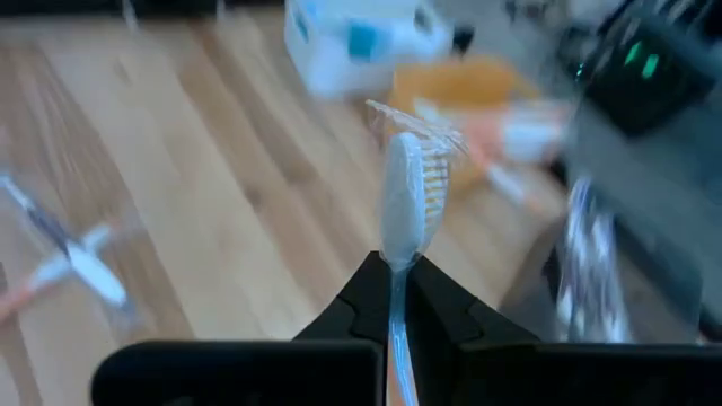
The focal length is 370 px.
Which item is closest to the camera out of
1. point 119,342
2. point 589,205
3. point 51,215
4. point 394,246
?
point 394,246

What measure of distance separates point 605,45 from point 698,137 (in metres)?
0.973

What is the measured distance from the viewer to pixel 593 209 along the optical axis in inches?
15.79

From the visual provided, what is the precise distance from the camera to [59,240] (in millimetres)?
267

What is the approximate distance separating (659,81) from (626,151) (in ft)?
1.527

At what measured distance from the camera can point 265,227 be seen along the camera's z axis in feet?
1.112

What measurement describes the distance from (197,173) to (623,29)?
3.267 m

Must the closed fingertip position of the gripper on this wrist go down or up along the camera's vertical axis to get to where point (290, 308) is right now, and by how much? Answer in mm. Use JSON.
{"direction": "down", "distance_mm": 68}

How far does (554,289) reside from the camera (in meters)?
0.363

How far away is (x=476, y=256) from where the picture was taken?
0.398 meters

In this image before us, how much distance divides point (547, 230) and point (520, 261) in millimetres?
46

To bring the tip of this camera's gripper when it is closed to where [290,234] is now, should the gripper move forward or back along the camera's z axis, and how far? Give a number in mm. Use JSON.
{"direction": "forward", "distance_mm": 234}

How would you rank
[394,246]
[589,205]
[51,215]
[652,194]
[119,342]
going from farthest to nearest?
[652,194] → [589,205] → [51,215] → [119,342] → [394,246]

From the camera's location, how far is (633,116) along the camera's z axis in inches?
97.29

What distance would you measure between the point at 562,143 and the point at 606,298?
0.178 meters

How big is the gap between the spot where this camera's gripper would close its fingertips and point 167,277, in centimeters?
24.7

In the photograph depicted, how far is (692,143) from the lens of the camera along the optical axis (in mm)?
2741

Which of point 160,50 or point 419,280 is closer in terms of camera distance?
point 419,280

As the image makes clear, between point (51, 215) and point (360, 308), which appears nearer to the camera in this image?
point (360, 308)

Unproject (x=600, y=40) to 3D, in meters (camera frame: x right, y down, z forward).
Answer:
(1.919, -1.329, 2.915)

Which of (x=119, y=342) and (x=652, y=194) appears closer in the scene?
(x=119, y=342)

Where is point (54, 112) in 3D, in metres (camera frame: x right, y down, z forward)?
(-0.286, -0.086, 0.335)

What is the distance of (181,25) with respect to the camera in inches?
17.77

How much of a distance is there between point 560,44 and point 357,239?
343.3 cm

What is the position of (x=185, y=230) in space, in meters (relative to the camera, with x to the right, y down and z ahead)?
(-0.153, 0.022, 0.314)

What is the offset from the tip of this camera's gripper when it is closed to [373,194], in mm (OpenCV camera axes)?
(2, -30, 291)

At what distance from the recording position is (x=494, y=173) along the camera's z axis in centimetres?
39.2
